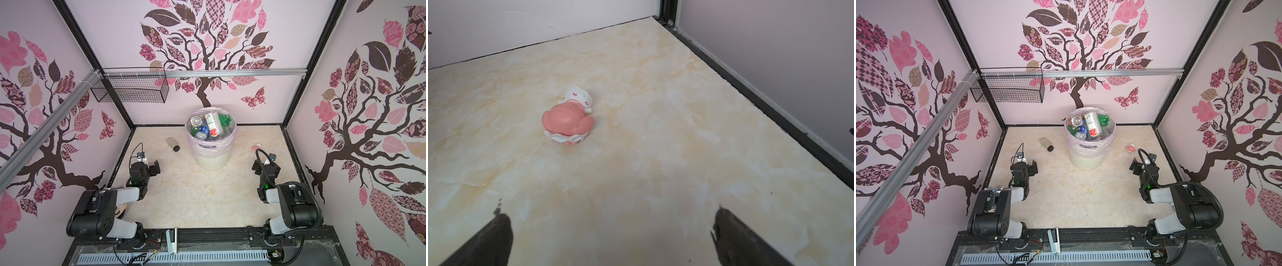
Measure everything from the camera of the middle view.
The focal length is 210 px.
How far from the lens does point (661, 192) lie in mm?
207

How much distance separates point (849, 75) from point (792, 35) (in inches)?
3.05

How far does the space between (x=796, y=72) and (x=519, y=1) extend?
18.97 inches

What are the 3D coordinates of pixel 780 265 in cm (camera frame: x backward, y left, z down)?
(-7.7, -4.2, 3.8)

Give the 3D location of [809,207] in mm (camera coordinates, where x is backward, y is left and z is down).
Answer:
(-206, -140, 57)

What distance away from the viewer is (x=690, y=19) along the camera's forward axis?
18.24 inches

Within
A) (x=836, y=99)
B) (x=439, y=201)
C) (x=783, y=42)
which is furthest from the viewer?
(x=783, y=42)

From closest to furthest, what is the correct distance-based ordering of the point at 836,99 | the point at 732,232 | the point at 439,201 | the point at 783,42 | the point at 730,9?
the point at 732,232
the point at 439,201
the point at 836,99
the point at 783,42
the point at 730,9

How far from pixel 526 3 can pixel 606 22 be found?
173 mm

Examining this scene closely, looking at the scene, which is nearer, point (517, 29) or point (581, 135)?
point (581, 135)

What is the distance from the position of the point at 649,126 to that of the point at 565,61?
0.203m

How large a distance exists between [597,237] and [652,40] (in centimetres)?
32.1

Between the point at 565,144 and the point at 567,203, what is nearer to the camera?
the point at 567,203

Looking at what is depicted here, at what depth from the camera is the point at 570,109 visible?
225 mm

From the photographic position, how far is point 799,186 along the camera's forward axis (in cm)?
21.7

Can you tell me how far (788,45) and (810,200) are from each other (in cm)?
19.8

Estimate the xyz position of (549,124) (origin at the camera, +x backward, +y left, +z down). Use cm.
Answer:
(-22.4, 10.4, -0.9)

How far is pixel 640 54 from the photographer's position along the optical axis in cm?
35.4

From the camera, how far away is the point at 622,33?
405 mm

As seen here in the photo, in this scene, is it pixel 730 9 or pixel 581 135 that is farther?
pixel 730 9

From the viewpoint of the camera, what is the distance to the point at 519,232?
18.0cm

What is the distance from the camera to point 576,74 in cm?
31.9

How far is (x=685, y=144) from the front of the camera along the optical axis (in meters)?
0.241
